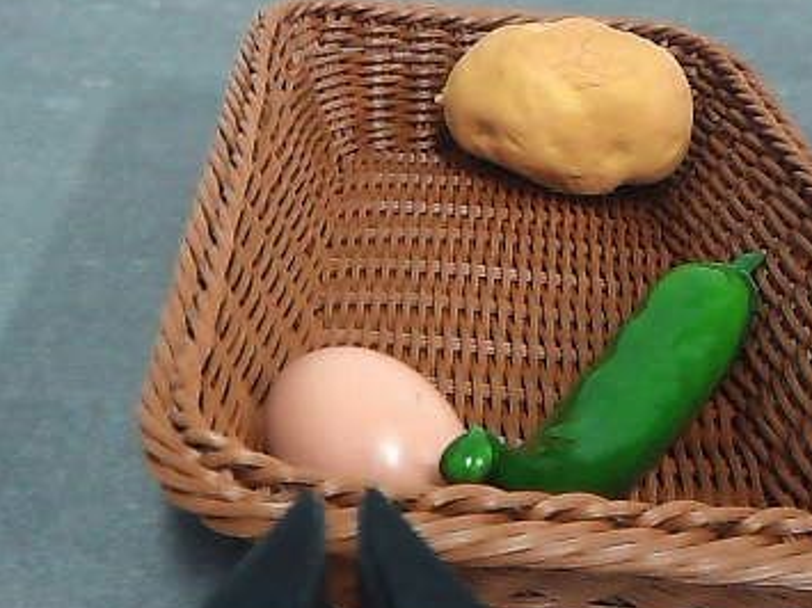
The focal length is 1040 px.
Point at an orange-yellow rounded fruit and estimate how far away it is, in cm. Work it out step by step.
Pixel: (572, 101)
Opposite edges: (464, 55), (685, 153)
Size in the image = √((685 − 464)² + (153 − 55)²) = 242 px
Physical size ≈ 9.0 cm
Depth = focal length × physical size ÷ size in the image = 1040 × 9.0 ÷ 242 = 38.7 cm
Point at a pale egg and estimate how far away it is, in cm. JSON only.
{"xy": [362, 419], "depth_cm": 24.0}
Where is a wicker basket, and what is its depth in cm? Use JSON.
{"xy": [277, 225], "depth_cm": 32.4}
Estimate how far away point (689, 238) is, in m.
0.378
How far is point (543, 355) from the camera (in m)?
0.334
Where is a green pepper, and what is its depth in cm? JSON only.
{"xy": [637, 382], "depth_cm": 27.5}
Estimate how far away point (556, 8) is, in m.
0.644
